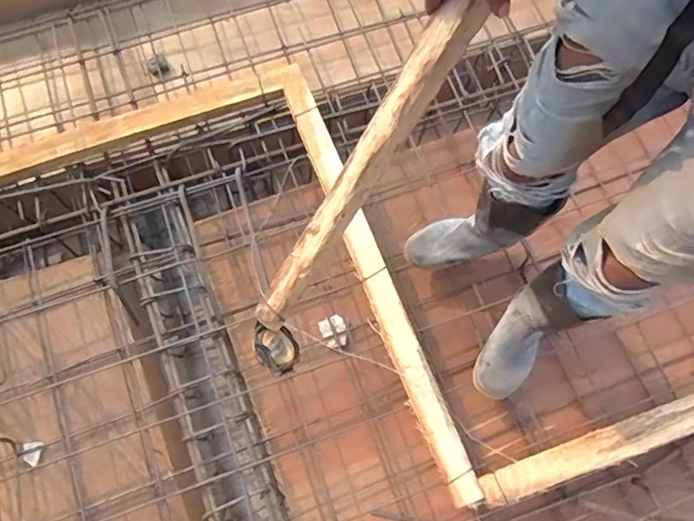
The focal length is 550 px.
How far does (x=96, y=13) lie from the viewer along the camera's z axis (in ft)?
4.75

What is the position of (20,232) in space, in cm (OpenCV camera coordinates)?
(-74.7, -6.3, 123.1)

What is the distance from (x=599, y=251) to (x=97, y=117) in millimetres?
1180

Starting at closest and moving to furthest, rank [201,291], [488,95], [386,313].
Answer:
[386,313], [201,291], [488,95]

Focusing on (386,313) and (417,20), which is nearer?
(386,313)

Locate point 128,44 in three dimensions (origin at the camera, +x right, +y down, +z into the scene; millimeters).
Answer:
(-590, -585, 1457)

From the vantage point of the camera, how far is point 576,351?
4.202ft

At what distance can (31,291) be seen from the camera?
1260 millimetres

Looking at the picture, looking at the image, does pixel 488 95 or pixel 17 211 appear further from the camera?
pixel 488 95

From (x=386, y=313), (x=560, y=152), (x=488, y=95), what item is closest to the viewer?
(x=560, y=152)

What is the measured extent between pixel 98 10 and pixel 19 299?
795 millimetres

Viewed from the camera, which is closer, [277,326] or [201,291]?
[277,326]

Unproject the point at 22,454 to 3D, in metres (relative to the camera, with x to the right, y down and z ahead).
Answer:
(-0.702, 0.420, 1.171)

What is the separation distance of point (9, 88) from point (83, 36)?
23.5cm

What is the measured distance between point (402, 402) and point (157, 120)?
0.87m

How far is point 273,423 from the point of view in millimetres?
1227

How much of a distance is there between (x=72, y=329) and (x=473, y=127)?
1.12m

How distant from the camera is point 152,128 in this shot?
1297 mm

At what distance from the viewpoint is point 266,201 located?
1.36 metres

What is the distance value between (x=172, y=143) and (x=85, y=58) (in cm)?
37.1

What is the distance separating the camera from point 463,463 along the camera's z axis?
1.11 meters

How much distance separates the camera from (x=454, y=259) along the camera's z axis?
1.25 metres

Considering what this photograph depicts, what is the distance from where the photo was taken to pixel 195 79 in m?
1.40
